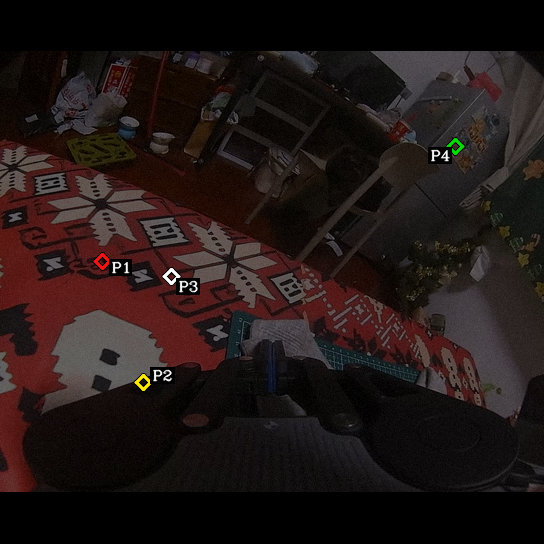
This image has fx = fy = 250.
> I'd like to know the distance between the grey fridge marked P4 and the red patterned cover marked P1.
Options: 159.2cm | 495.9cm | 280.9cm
159.2cm
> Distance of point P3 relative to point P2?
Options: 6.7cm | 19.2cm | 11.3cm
11.3cm
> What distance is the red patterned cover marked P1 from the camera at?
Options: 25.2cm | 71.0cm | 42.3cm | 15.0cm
15.0cm
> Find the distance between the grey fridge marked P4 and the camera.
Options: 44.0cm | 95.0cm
95.0cm
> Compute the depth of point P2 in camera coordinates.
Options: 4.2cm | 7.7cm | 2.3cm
7.7cm
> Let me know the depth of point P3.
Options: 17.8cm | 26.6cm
17.8cm
